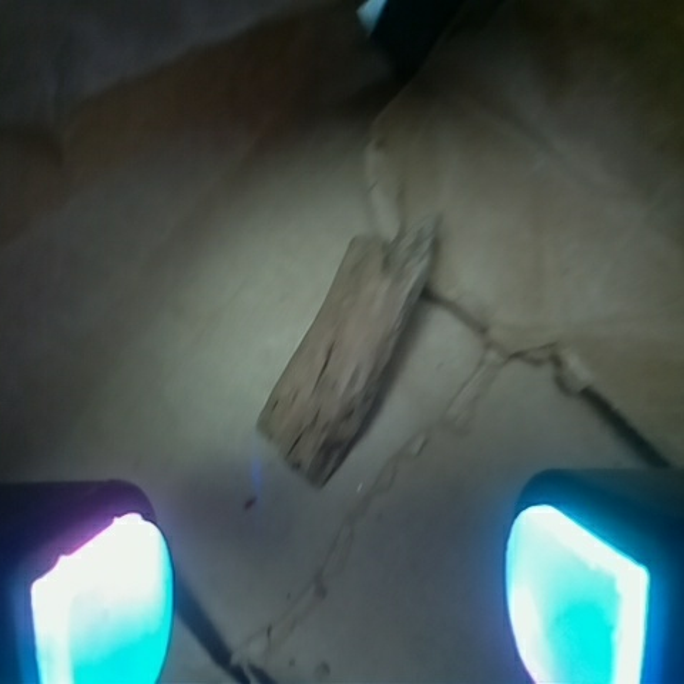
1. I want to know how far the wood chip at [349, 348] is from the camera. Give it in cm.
It's about 10.5 cm away.
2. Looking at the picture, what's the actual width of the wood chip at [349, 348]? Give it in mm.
20 mm or so.
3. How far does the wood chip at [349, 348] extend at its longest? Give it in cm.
My estimate is 6.2 cm.
